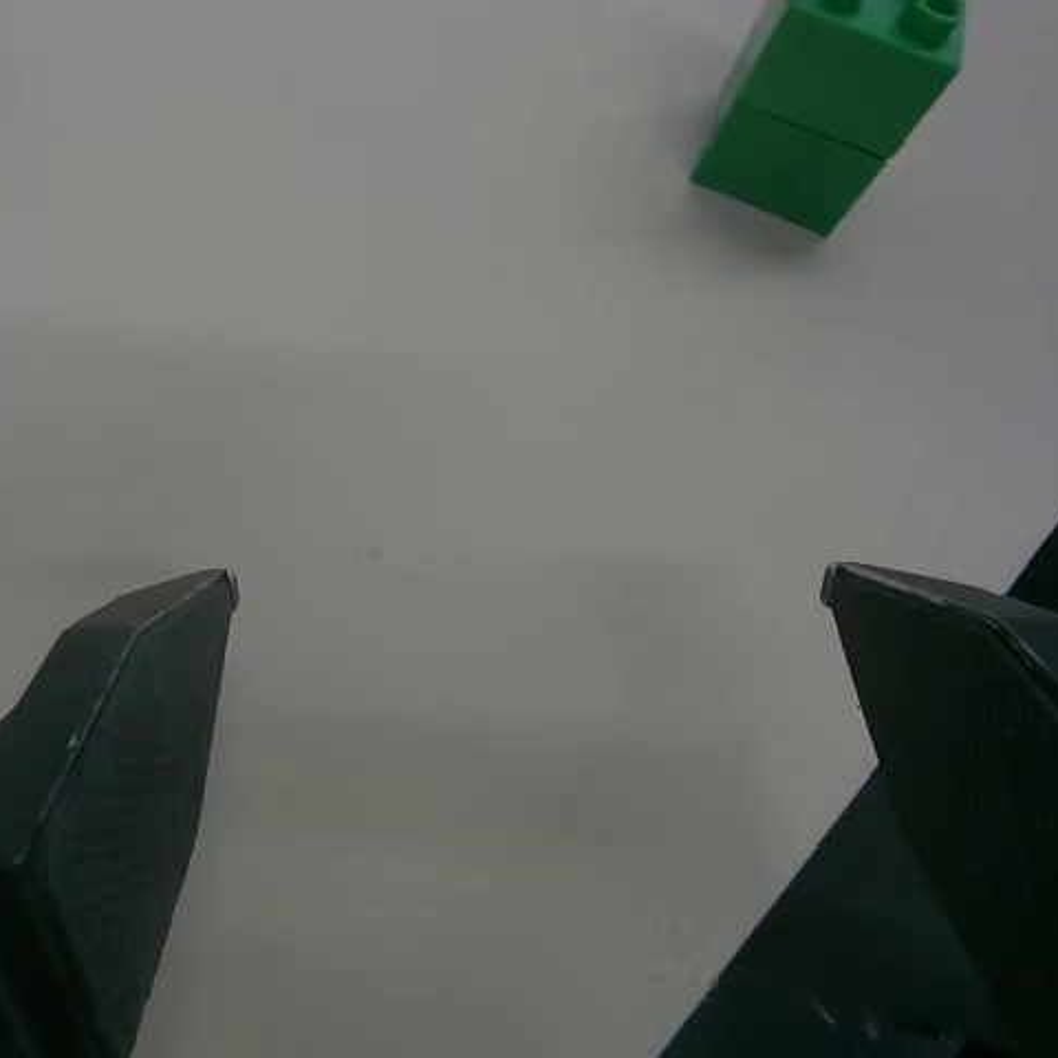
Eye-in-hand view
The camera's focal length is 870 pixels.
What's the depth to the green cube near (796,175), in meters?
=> 0.155 m.
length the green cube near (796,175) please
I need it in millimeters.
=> I make the green cube near (796,175) about 27 mm.
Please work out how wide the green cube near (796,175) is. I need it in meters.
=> Just about 0.015 m.
